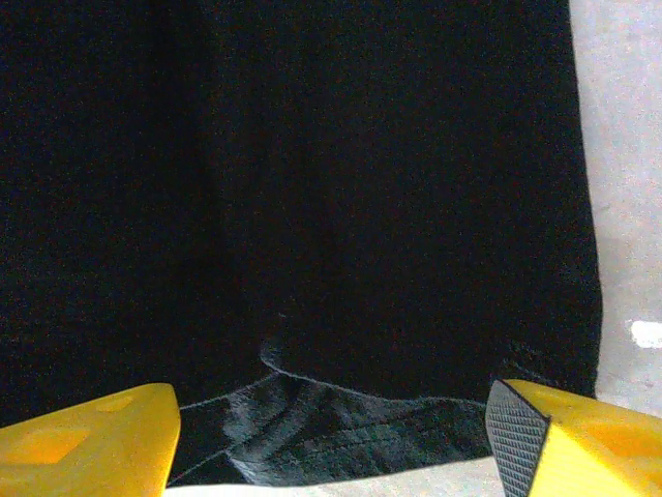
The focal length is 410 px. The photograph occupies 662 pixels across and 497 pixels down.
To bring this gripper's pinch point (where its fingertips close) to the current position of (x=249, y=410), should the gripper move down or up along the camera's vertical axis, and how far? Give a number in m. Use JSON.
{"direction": "down", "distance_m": 0.025}

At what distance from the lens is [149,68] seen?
0.439 feet

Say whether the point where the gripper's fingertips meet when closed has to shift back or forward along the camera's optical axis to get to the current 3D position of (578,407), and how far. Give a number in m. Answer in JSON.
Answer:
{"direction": "back", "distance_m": 0.019}

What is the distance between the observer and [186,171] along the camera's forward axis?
0.461ft

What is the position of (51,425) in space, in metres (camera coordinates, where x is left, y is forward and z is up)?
(0.049, 0.072, -0.031)

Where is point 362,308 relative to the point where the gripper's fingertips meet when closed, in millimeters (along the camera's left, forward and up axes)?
(-10, 36, 17)

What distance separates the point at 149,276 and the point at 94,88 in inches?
2.56

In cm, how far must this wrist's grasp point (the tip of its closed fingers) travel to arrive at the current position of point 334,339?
4.1

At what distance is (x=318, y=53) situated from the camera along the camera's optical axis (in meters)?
0.118

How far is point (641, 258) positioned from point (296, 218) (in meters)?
0.094

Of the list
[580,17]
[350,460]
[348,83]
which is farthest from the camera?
[350,460]

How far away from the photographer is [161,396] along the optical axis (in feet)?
0.285

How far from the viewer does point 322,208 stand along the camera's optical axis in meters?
0.128

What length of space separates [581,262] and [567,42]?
0.173 feet

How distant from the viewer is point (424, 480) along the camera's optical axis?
13.8cm

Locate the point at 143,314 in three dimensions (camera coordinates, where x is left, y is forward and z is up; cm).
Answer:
(6.8, 15.1, -2.4)

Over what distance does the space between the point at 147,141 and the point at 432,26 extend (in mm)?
97

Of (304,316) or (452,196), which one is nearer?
(452,196)

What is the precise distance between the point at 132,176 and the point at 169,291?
0.140ft

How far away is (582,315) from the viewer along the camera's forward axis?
10.6 centimetres

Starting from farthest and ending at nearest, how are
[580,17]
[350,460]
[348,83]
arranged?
[350,460]
[348,83]
[580,17]

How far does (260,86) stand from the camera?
0.127 metres

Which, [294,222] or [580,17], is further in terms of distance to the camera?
[294,222]

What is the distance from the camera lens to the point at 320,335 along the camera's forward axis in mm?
134

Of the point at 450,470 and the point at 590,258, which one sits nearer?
the point at 590,258

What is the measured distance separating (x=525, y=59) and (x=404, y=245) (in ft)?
0.184

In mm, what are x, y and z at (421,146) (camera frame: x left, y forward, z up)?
(-26, 112, 29)
